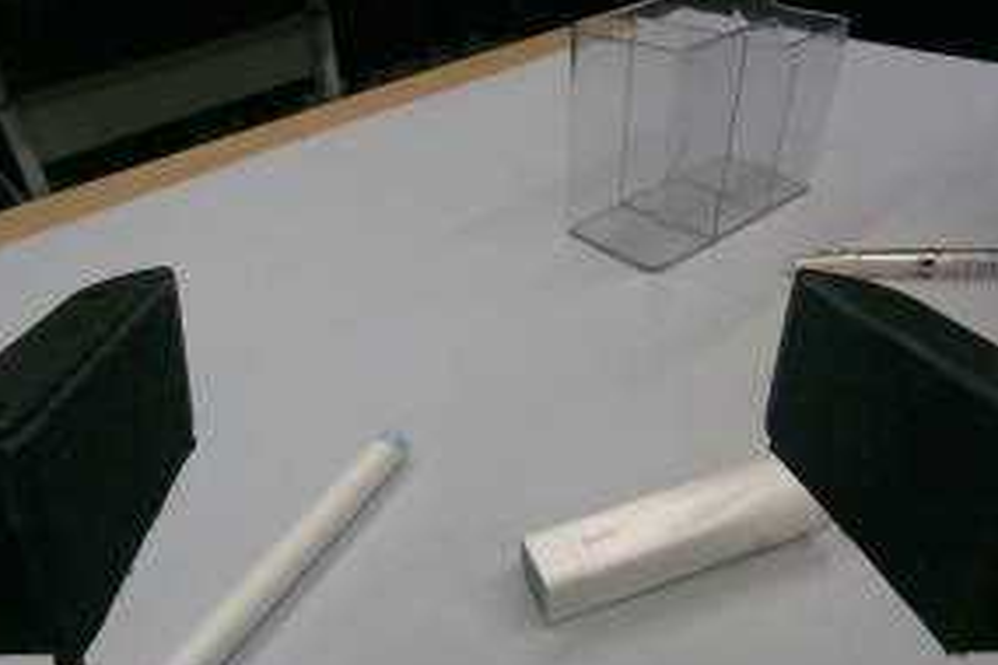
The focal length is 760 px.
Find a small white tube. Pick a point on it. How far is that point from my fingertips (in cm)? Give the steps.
Where the fingertips would meet: at (494, 360), depth ~ 11.2 cm
Small white tube: at (635, 547), depth ~ 21.3 cm
Ahead = object depth - fingertip depth = 21.3 - 11.2 = 10.1 cm
Right of the fingertips ~ 4.9 cm
Down from the fingertips ~ 5.4 cm
Distance = sqrt(ahead**2 + right**2 + down**2) = sqrt(10.1**2 + 4.9**2 + 5.4**2) = 12.5 cm
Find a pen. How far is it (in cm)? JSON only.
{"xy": [887, 264], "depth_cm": 33.6}
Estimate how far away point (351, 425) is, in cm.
29.2
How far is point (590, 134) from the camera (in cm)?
34.5
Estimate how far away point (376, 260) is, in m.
0.39
